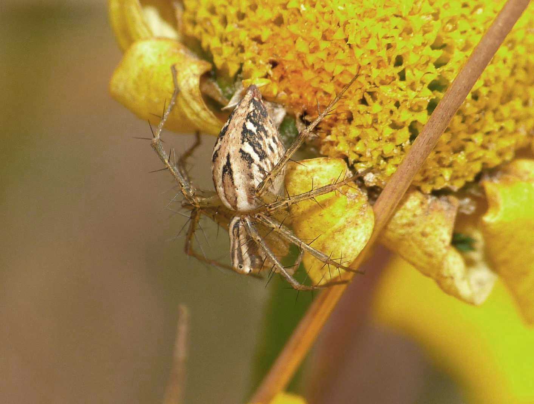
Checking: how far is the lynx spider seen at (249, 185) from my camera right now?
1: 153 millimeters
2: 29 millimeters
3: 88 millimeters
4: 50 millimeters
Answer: 4
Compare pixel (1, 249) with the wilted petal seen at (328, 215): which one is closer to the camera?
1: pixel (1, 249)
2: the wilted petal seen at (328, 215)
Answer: 2
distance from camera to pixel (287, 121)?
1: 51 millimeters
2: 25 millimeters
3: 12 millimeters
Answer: 1
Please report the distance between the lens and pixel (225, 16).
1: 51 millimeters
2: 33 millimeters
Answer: 1
